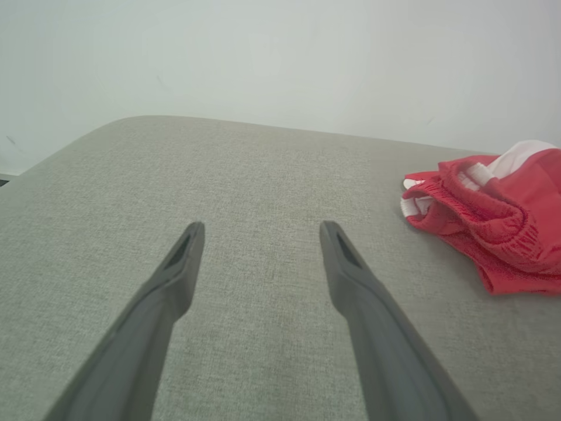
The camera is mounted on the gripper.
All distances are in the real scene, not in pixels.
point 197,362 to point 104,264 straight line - 4.2 in
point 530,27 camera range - 20.7 in
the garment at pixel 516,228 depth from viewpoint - 7.8 in
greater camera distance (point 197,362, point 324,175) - Point 324,175
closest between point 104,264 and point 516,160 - Point 104,264
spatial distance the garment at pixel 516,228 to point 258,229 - 7.3 in
